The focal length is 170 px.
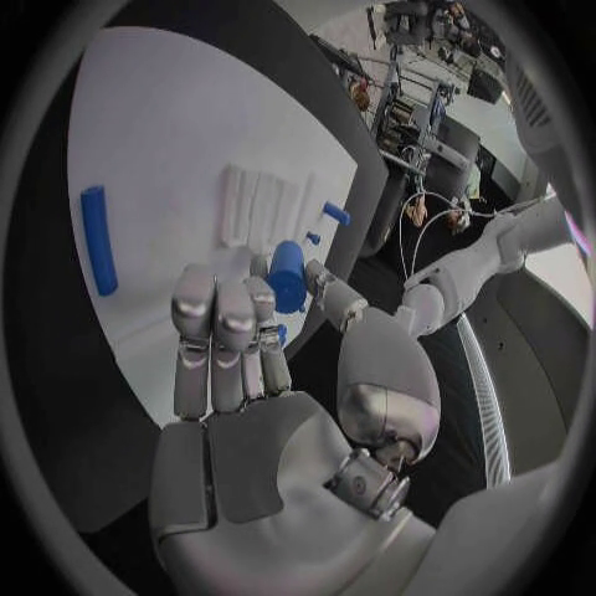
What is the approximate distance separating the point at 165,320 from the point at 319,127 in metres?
0.230

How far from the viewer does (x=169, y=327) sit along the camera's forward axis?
0.128 meters

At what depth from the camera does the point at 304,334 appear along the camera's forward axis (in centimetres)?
57.3

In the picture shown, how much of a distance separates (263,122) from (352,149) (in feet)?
0.645

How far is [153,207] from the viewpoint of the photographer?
78 millimetres

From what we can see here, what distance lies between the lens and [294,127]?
13.2 centimetres

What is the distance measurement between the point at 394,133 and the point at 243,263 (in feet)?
4.780

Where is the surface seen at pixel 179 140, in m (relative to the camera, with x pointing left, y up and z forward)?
(0.070, 0.078, 0.071)

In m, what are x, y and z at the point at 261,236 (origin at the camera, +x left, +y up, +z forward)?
(0.034, 0.053, 0.174)

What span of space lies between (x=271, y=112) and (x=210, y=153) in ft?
0.200

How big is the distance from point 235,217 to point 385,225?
143.3 cm

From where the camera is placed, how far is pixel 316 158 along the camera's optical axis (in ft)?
0.583

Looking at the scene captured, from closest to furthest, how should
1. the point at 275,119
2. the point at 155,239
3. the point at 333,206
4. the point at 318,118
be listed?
the point at 155,239, the point at 275,119, the point at 318,118, the point at 333,206

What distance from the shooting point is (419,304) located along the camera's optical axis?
279 mm

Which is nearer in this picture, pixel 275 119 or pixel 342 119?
pixel 275 119

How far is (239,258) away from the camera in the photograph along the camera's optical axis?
0.537 feet

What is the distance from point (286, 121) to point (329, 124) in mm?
82

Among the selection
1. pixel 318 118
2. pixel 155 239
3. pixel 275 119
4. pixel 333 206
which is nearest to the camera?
pixel 155 239

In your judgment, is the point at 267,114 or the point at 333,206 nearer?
the point at 267,114

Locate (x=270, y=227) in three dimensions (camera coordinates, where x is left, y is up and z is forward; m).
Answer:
(0.025, 0.062, 0.178)

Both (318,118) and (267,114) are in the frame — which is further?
(318,118)

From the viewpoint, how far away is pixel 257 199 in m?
0.146

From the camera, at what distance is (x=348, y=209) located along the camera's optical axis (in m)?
0.341
